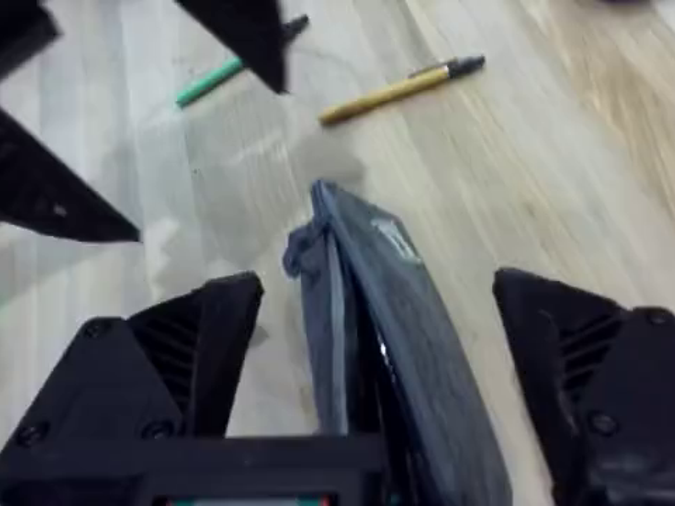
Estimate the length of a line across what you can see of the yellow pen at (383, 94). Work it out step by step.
Actual size ≈ 14.3 cm
Endpoints: (319, 118), (482, 58)
Size in the image = √((482 − 319)² + (118 − 58)²) = 174 px
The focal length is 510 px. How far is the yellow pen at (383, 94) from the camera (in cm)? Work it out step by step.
Distance = focal length × actual size ÷ size in the image = 510 × 14.3 ÷ 174 = 41.9 cm
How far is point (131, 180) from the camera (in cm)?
43.9
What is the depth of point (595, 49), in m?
0.42
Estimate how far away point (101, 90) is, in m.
0.50
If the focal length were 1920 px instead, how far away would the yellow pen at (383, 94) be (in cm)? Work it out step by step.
Distance = focal length × actual size ÷ size in the image = 1920 × 14.3 ÷ 174 = 157.8 cm
